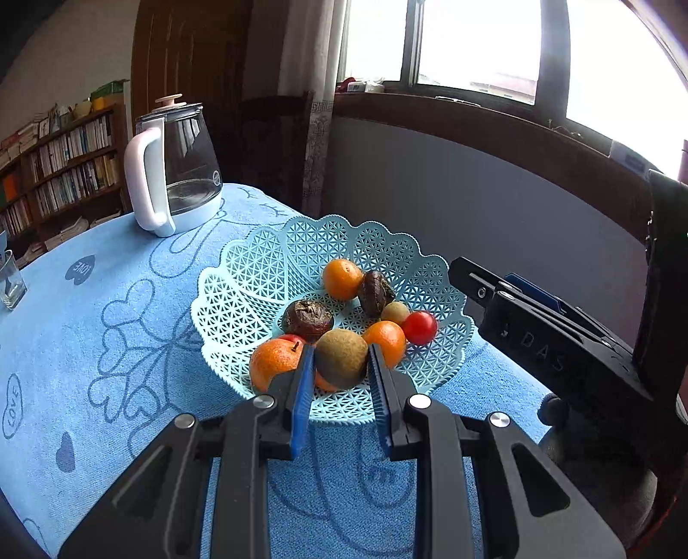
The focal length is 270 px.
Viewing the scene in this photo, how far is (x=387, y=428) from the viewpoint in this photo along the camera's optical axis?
7.1cm

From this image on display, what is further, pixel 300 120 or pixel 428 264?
pixel 300 120

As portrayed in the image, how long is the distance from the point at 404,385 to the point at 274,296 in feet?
0.609

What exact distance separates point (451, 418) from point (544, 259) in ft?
1.992

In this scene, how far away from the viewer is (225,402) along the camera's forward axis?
0.167 meters

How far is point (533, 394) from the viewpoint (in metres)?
0.175

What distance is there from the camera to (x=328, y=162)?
112.6 cm

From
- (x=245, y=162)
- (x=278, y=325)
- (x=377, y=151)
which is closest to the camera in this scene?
(x=278, y=325)

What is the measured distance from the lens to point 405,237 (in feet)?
0.866

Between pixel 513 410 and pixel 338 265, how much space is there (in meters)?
0.206

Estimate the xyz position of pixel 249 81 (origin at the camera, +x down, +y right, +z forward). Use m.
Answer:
(-1.220, -0.555, 1.178)

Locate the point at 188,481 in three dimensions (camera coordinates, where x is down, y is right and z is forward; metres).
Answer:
(0.051, -0.039, 0.045)

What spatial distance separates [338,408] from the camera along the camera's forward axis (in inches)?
6.13

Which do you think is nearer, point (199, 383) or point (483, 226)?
point (199, 383)

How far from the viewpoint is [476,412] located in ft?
0.552

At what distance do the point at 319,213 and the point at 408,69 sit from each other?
78.1 centimetres

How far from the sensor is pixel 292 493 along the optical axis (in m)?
0.124
